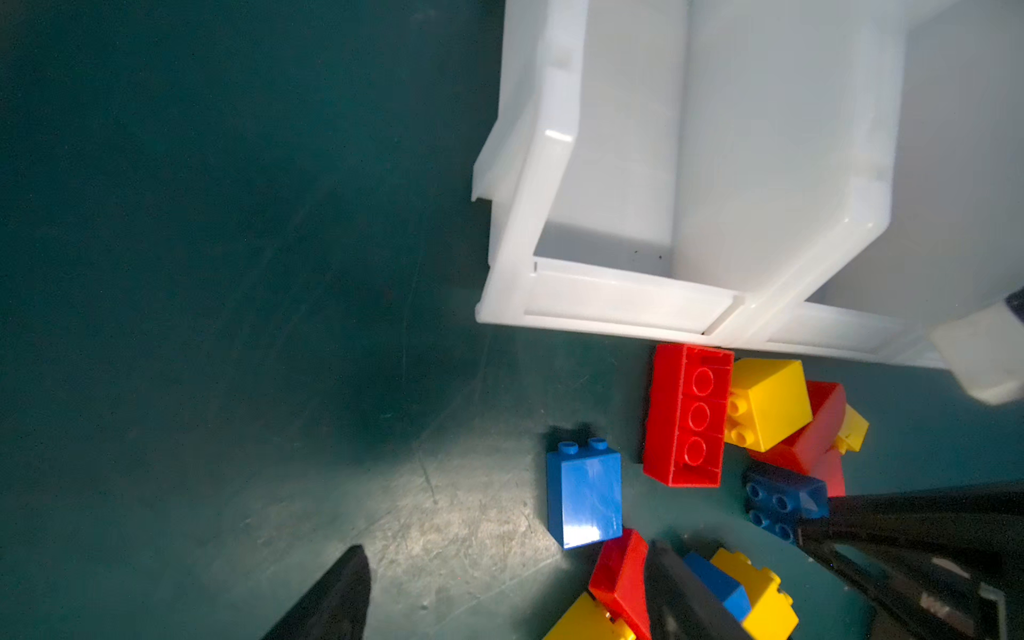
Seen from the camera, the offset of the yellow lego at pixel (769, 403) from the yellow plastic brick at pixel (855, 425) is 0.07 metres to the left, 0.02 metres up and 0.03 metres back.
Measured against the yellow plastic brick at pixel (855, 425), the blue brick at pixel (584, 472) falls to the left in the image.
